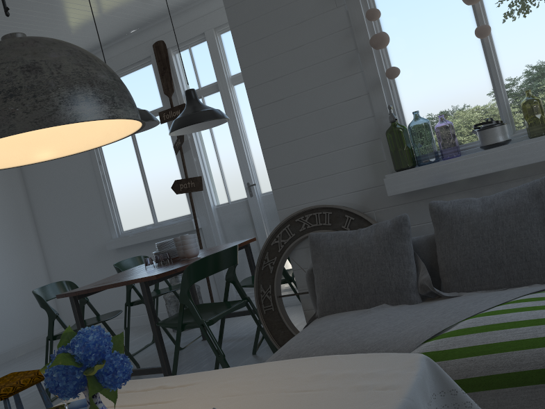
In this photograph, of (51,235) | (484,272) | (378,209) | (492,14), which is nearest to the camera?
(484,272)

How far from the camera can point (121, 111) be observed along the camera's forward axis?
1.62m

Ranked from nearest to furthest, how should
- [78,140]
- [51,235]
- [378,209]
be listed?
[78,140], [378,209], [51,235]

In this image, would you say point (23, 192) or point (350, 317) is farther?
point (23, 192)

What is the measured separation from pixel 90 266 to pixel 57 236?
0.72m

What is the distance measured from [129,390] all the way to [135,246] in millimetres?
5945

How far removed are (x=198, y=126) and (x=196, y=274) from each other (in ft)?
9.33

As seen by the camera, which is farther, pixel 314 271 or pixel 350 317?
pixel 314 271

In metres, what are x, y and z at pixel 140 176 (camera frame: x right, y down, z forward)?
(-1.73, -0.36, 8.00)

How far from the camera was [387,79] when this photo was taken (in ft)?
12.9

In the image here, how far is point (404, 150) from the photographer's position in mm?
6865

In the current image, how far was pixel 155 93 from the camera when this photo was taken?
7.70 m

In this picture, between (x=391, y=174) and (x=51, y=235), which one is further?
(x=51, y=235)

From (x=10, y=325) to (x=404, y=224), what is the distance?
261 inches

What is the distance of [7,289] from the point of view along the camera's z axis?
27.3 ft

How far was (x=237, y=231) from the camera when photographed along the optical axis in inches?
292

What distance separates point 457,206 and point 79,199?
20.6 feet

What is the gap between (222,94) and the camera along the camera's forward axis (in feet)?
23.5

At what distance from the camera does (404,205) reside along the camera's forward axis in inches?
156

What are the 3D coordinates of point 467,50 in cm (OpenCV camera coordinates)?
(117, -92, 373)

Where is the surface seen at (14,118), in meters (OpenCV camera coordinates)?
(-0.62, -0.21, 1.45)

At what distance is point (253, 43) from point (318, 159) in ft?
3.08

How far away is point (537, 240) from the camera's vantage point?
122 inches
